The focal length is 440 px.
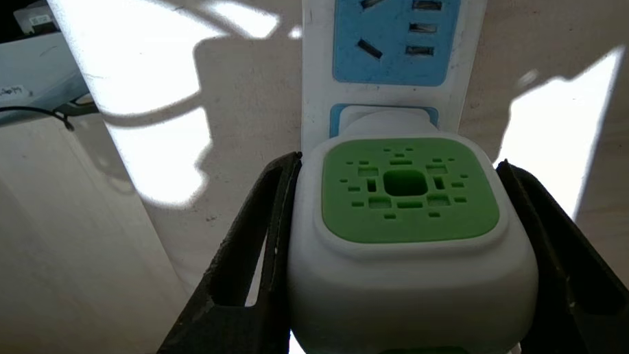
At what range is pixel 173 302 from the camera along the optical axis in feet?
4.755

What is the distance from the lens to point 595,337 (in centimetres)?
6.3

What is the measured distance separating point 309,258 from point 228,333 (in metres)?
0.018

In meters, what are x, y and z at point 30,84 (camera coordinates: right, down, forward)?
(-0.447, -0.145, 0.761)

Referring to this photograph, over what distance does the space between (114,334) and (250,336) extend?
1706 millimetres

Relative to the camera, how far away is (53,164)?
3.901ft

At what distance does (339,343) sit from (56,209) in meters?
1.380

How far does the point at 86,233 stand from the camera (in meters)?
1.315

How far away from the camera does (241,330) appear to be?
7.0 cm

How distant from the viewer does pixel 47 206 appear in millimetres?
1266

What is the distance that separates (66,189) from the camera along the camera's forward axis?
1.229 meters

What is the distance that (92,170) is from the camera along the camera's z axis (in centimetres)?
119.2

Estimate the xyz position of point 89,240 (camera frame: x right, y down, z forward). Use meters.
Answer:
(-0.632, 0.182, 1.328)
